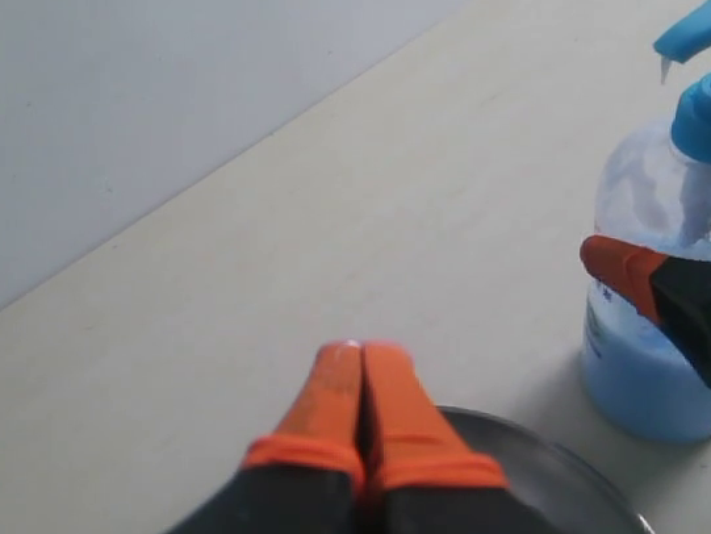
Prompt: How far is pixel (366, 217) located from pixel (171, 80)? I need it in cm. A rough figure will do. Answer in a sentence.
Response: Pixel (366, 217) and pixel (171, 80) are 20 cm apart.

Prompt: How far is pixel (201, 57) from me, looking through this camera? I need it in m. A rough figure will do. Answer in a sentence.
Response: The range from the camera to pixel (201, 57) is 0.55 m.

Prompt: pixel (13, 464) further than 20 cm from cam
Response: yes

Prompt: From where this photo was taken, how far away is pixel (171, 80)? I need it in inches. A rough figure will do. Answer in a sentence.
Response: From where the picture was taken, pixel (171, 80) is about 21 in away.

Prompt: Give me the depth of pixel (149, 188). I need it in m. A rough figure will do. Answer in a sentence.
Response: From the viewpoint of this photo, pixel (149, 188) is 0.59 m away.

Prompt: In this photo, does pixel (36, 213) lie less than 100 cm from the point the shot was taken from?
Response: yes

